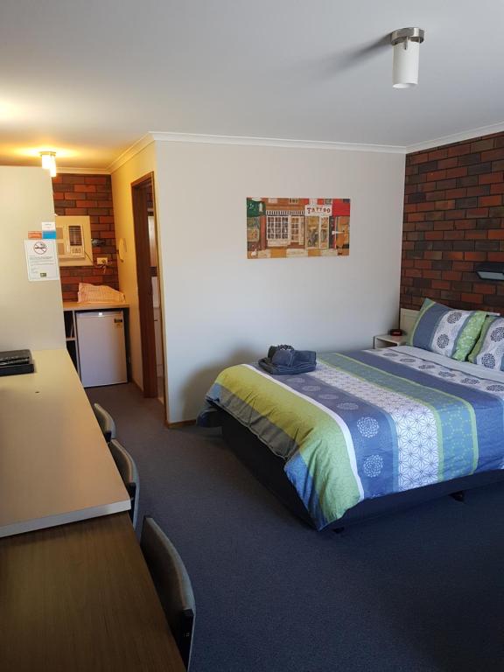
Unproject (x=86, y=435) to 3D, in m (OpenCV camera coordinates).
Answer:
(-0.65, 0.39, 2.02)

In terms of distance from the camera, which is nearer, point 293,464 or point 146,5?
point 146,5

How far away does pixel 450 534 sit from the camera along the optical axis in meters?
2.87

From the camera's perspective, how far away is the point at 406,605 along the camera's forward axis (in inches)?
90.4

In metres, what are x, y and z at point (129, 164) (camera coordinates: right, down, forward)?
(-1.15, -1.61, 4.84)

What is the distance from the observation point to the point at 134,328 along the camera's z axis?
211 inches

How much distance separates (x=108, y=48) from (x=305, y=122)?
1796mm

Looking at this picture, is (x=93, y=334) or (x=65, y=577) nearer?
(x=65, y=577)

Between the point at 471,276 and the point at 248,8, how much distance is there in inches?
124

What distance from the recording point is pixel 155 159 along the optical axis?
3982 millimetres

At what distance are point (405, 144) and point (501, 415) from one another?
8.94ft

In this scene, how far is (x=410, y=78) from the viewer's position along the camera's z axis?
2.06 meters

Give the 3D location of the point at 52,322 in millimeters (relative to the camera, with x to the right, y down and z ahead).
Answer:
(-1334, -90, 3434)

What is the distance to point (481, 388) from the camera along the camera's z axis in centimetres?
325

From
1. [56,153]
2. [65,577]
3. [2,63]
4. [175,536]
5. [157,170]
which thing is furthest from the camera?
[56,153]

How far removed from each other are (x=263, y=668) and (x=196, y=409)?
105 inches

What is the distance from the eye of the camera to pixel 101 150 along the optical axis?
4.60 metres

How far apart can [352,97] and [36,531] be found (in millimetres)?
2775

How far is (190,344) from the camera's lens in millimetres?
4340

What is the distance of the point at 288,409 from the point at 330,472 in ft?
1.65

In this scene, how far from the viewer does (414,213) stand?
191 inches

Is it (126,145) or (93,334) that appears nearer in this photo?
(126,145)

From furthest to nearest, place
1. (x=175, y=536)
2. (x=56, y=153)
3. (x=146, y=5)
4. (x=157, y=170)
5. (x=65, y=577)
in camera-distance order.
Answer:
1. (x=56, y=153)
2. (x=157, y=170)
3. (x=175, y=536)
4. (x=146, y=5)
5. (x=65, y=577)
